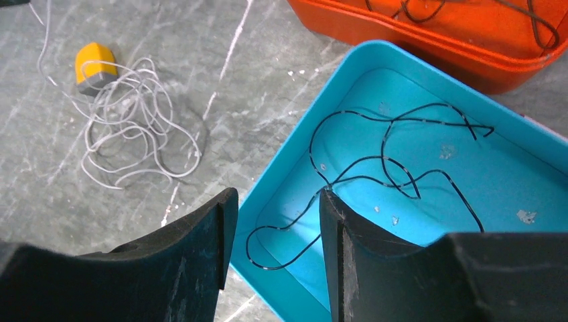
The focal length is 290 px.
### Quick check: fingertips to the teal bin near (506,167), along the approach axis, how far? In mm, please. Answer in a sentence.
The forward offset of the teal bin near (506,167) from the gripper's fingertips along the approach axis is 40 millimetres.

### if the hand moves 30 millimetres straight ahead, does it still fall short of the orange bin near (493,60)
yes

### Left or right of the gripper: the teal bin near (506,167)? Answer in a sentence.
To center on the teal bin near (506,167), the arm must translate right.

### Do I correct left or right to get aligned with the orange bin near (493,60)? Answer in a sentence.
Horizontally, the orange bin near (493,60) is offset from the gripper to the right.

